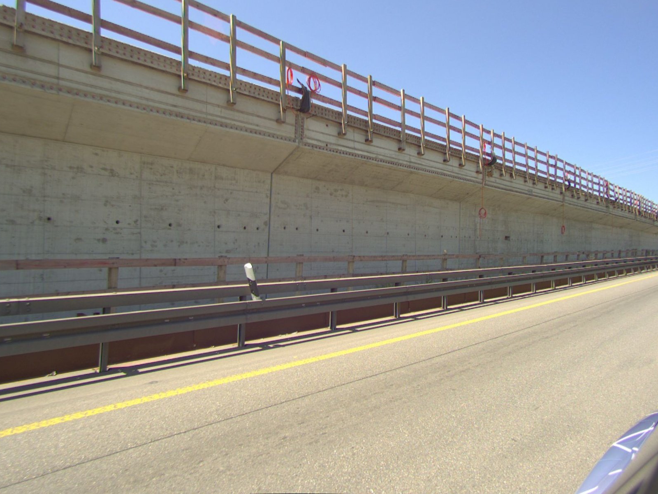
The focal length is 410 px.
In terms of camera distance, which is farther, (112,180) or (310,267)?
(310,267)

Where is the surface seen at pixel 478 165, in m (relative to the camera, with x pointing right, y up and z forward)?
(5.91, 3.11, 16.65)

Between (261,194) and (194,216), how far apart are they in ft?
6.48

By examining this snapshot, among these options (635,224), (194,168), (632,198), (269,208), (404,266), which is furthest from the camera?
(635,224)

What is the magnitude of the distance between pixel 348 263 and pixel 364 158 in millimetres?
3054

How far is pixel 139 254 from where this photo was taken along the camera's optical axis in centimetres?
836

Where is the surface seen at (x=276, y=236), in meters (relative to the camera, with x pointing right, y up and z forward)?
(-1.41, 0.27, 10.90)

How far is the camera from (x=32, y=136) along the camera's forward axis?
22.8 feet

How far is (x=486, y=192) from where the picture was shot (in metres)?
17.8

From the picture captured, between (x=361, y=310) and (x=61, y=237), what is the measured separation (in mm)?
6188

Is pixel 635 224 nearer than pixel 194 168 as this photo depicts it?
No

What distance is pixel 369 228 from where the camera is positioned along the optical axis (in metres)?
13.5

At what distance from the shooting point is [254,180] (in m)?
10.4

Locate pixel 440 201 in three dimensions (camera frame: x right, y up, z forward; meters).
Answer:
(4.39, 1.74, 16.59)

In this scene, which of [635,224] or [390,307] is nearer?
[390,307]

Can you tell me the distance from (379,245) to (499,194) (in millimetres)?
7960

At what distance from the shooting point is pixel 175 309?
29.2 ft

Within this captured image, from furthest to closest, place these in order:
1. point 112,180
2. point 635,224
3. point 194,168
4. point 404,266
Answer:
point 635,224, point 404,266, point 194,168, point 112,180

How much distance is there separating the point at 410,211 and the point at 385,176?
234 centimetres

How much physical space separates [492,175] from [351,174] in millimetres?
7850

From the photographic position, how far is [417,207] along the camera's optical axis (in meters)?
15.5

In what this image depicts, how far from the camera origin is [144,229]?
843 centimetres

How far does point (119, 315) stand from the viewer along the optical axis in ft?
26.4
